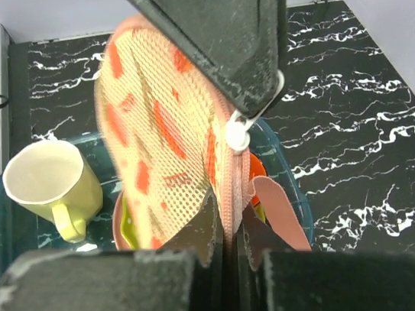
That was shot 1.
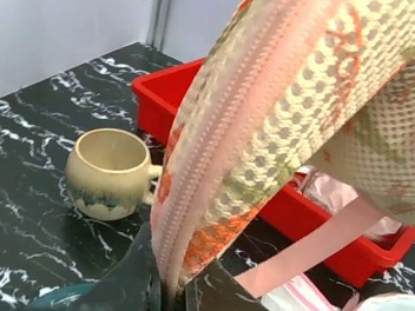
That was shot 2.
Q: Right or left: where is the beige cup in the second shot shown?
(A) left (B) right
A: A
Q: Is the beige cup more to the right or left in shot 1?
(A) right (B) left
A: B
